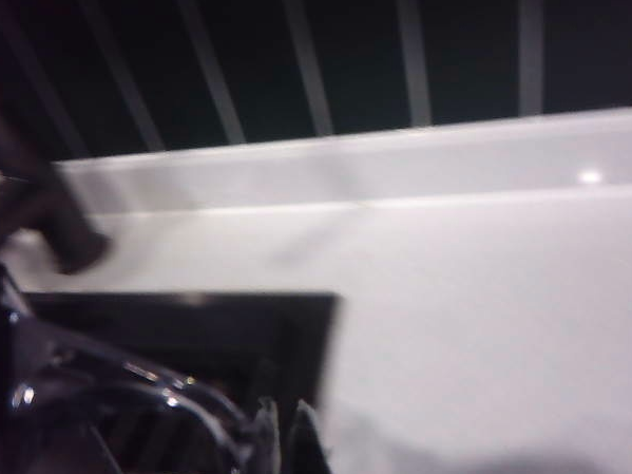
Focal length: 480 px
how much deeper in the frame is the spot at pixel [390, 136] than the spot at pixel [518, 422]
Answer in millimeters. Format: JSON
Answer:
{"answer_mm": 142}
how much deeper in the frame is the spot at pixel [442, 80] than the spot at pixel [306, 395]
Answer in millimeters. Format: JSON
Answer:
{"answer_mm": 81}
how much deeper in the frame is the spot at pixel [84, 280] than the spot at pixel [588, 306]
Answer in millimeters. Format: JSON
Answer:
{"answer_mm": 125}
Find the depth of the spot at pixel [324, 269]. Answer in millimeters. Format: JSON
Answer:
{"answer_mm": 345}
